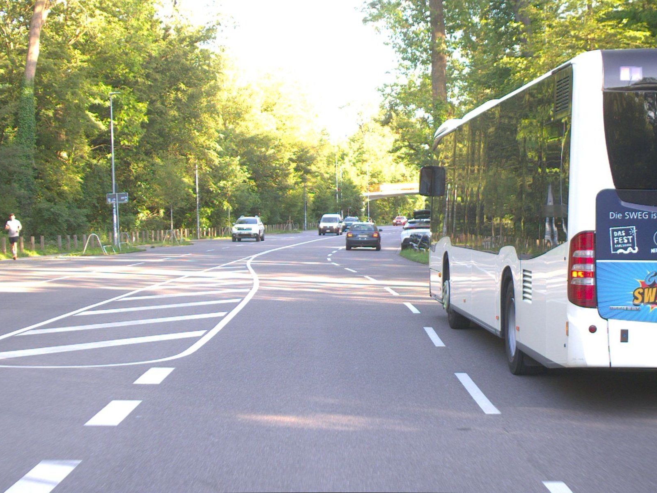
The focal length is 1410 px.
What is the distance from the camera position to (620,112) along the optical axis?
10.1 m

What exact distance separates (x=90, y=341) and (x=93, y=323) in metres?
3.20

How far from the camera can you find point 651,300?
33.1 feet

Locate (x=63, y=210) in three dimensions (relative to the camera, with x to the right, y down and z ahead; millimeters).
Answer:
(-14440, -1916, 76628)

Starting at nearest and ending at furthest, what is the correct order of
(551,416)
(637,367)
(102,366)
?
(637,367) → (551,416) → (102,366)

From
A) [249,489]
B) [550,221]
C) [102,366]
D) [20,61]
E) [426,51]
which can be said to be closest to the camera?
[249,489]

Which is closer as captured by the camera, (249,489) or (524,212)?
(249,489)

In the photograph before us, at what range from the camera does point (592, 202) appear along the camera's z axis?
1053 cm

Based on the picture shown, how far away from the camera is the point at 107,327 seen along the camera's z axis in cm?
2117

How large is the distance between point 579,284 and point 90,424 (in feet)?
13.0

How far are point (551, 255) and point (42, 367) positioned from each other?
5931mm

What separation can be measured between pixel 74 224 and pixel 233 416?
2616 inches

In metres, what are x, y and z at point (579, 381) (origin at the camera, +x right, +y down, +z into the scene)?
(1.94, 1.04, 10.87)

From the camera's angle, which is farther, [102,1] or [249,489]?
[102,1]

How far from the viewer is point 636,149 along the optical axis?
10.0 m

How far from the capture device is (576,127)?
1121cm

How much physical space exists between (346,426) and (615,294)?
240 cm

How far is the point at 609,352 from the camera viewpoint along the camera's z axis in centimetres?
1008

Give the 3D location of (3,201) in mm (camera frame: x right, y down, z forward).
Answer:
(-16123, -2199, 69808)

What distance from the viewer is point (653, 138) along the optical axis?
33.1 ft

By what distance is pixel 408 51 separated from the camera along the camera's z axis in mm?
52314

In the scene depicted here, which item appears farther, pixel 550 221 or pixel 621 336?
pixel 550 221

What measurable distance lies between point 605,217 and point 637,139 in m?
0.60
